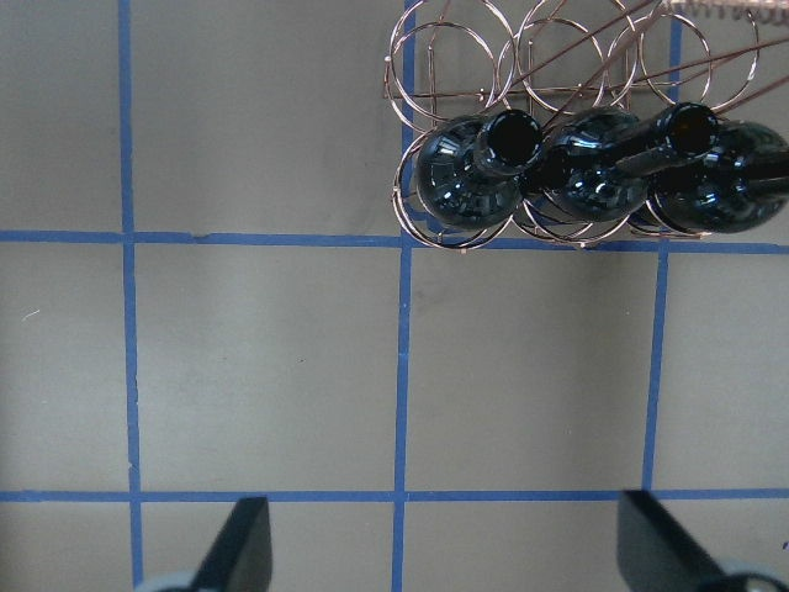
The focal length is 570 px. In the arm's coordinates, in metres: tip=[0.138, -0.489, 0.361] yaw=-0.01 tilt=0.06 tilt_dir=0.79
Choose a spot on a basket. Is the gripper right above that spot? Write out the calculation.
Basket: at (425, 94)
Spot straight below the gripper: (396, 338)
Gap right in the picture ~ 0.028 m
Gap up in the picture ~ 0.216 m
Picture right, in the arm's axes = (cos(yaw), sin(yaw)) = (cos(-0.01), sin(-0.01)) = (1.000, -0.010)
Picture up, in the arm's axes = (-sin(yaw), cos(yaw)) = (0.010, 1.000)
Move = gap right * picture right + gap up * picture up = 0.028 * (1.000, -0.010) + 0.216 * (0.010, 1.000) = (0.030, 0.216) m
Goal = tip + move = (0.138, -0.489) + (0.030, 0.216) = (0.168, -0.273) m
Length of the move = sqrt(0.030**2 + 0.216**2) = 0.218 m
Lined up (within 0.02 m)? 0.218 >= 0.02, so no
